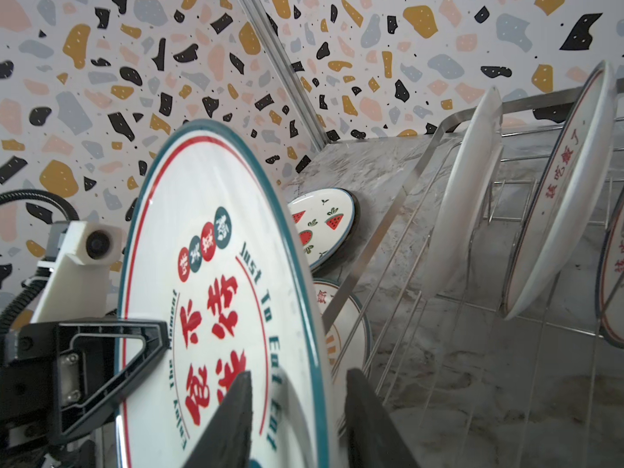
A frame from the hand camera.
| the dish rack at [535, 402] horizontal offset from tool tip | Right by 7 inches. |
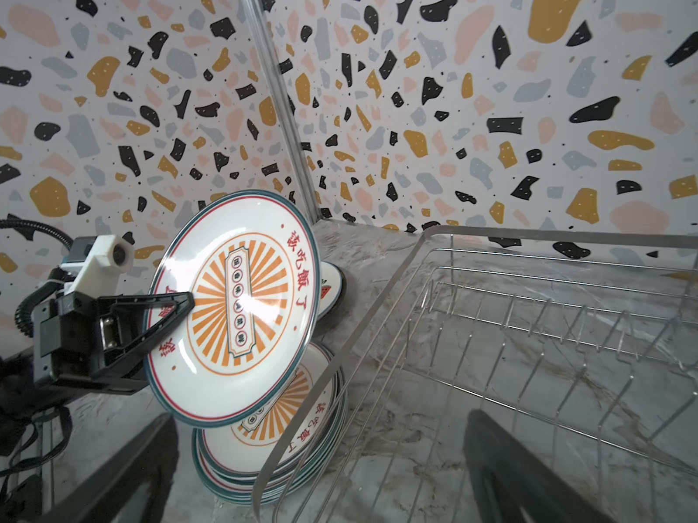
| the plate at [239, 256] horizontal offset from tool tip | Left by 3 inches. |
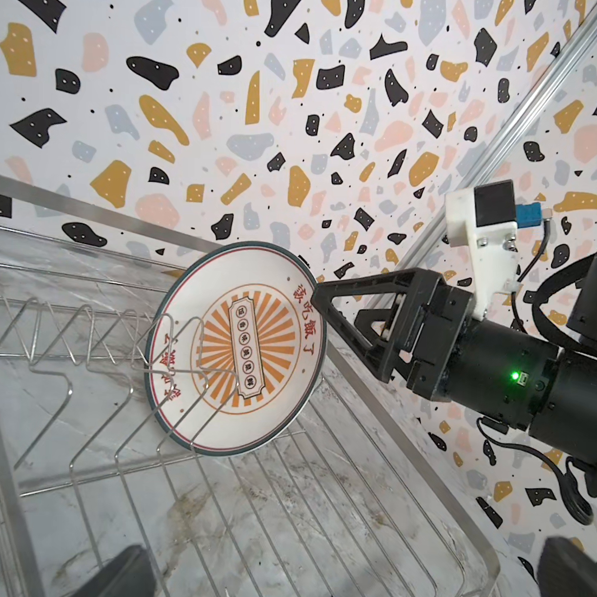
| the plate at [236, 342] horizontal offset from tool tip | Left by 4 inches. |
